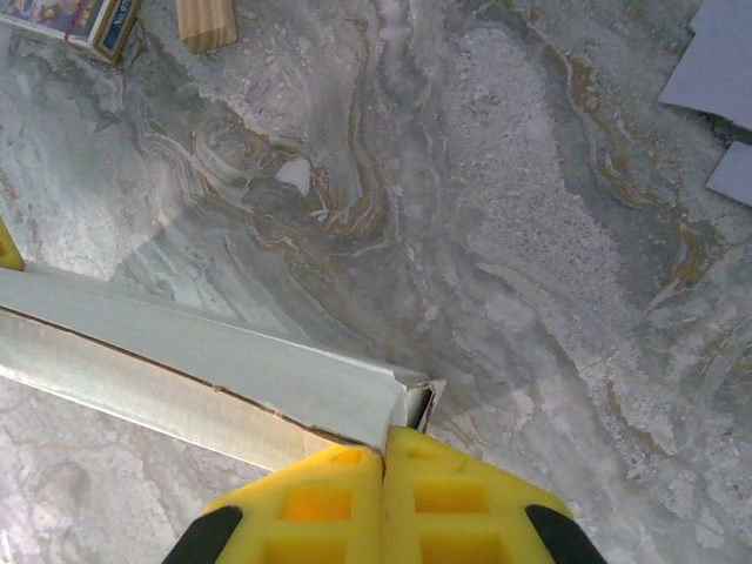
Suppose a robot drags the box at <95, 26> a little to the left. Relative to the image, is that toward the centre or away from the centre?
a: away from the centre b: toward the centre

a

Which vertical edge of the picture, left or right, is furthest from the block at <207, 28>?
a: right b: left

a

